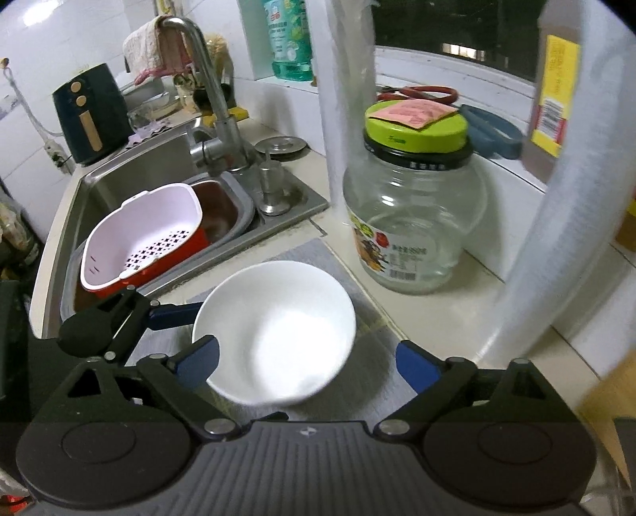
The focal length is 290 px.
Operator: When you look at this photo, can you tell me which of the two, the steel sink at (131, 187) or the pale colander at (147, 234), is positioned farther away from the camera that took it?
Robot: The steel sink sits farther back.
Operator: Does the red tub at (191, 250) lie beyond 60 centimetres of the camera?
Robot: no
Operator: The spot at pixel (169, 254) closer than the bench at (456, 330)?
Robot: no
Operator: Depth of the spot at pixel (406, 466) from the viewer?
Robot: I'd say 4.1 centimetres.
Operator: The steel sink at (131, 187) and the red tub at (191, 250): distance?
Robot: ~55.1 centimetres
Operator: What's the camera depth reading for the spot at pixel (421, 343)?
Robot: About 22.0 centimetres.
Operator: How far is it from the pale colander at (147, 234) over to the bench at (456, 330)?
Robot: Straight line: 47.6 centimetres.
Operator: Please report the distance between the lens and the spot at pixel (527, 316).
Robot: It's about 14.9 centimetres away.
